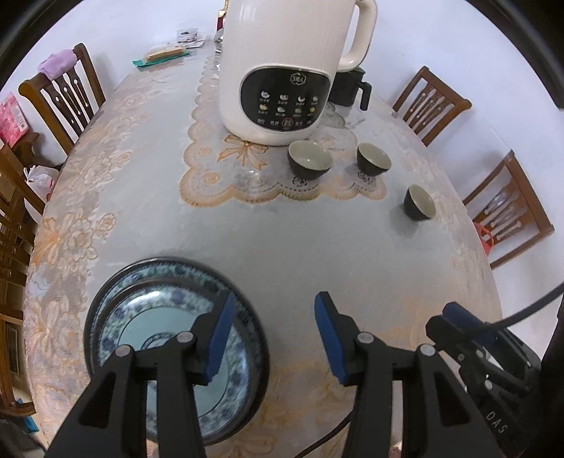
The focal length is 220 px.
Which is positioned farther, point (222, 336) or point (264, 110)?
point (264, 110)

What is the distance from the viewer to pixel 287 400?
15.6 centimetres

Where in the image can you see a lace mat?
(212, 183)

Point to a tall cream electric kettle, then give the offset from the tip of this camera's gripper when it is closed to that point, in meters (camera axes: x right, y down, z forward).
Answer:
(282, 70), offset (0.011, -0.217, 0.049)

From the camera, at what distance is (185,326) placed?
0.533ft

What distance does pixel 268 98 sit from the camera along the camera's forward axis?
0.692ft

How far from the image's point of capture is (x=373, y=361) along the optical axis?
6.1 cm

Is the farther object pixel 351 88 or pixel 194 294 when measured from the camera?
pixel 351 88

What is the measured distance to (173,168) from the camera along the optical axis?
252 mm

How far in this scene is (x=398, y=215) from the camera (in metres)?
0.277

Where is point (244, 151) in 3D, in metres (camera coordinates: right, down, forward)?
(-0.040, -0.125, 0.284)

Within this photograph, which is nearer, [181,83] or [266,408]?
[266,408]

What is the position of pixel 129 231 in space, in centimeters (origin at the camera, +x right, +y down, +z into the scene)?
(-16.1, -1.0, 20.4)

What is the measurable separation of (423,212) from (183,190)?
34.5cm

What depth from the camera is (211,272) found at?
18.1cm

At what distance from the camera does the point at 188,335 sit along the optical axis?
7.8 centimetres

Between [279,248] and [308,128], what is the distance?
175mm

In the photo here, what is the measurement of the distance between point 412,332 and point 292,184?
0.240m

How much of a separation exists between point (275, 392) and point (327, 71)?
34.5cm
